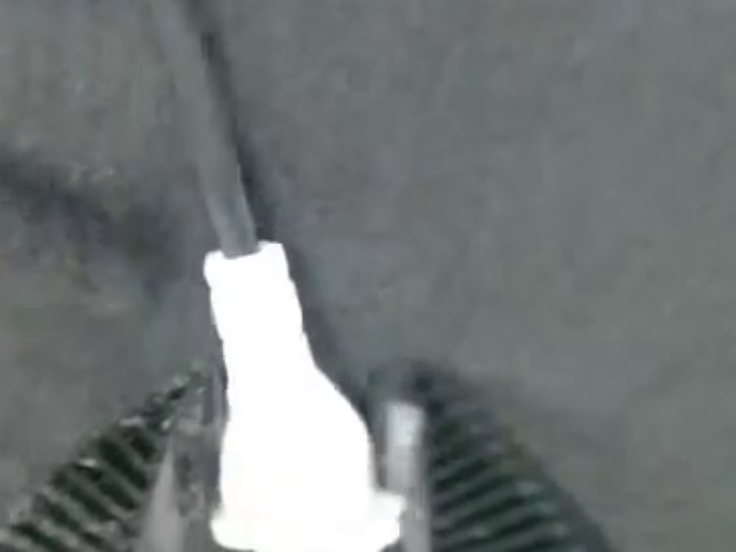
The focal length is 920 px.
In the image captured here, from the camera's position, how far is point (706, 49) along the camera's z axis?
0.097 metres

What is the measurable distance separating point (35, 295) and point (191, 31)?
0.041 meters

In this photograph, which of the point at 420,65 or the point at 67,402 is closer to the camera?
the point at 420,65

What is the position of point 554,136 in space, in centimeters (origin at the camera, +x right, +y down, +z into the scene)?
(2.0, -1.5, 10.2)

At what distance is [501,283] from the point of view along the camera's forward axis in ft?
0.366

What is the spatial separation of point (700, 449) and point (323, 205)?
0.059 metres

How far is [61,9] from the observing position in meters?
0.096

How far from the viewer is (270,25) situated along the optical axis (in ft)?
0.318

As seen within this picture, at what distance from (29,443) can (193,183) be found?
0.162 feet

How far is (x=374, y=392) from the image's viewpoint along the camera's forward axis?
0.118 m

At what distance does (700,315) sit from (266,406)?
52mm

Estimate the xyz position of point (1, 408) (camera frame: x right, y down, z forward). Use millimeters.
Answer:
(-51, 19, 125)

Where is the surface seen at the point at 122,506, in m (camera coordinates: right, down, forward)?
(-0.027, 0.025, 0.099)

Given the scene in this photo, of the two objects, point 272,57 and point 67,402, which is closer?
point 272,57

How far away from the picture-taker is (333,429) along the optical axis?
0.365 feet

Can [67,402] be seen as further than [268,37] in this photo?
Yes

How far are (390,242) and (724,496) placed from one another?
58 mm

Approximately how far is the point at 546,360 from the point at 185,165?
1.98 inches

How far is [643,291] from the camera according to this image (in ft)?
0.365

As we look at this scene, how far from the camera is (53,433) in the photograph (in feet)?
0.416

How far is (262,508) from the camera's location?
113 mm
